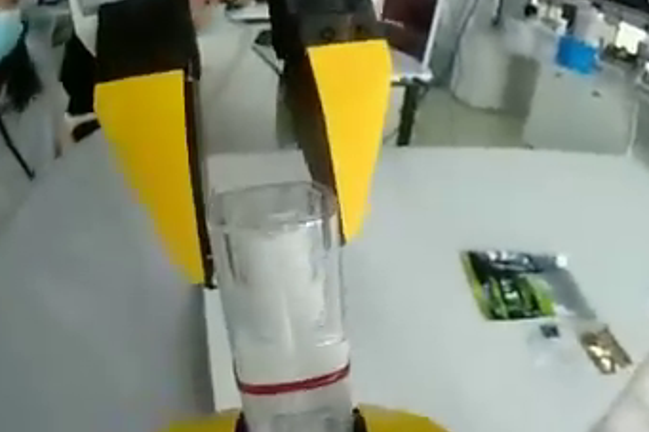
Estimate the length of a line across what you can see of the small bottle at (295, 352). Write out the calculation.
Real size ≈ 2.6 cm
Edge pixels: (234, 360), (347, 347)
Apparent size = √((347 − 234)² + (360 − 347)²) = 114 px
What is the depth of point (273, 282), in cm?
8.1
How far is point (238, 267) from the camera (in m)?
0.080
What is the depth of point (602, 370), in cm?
31.1
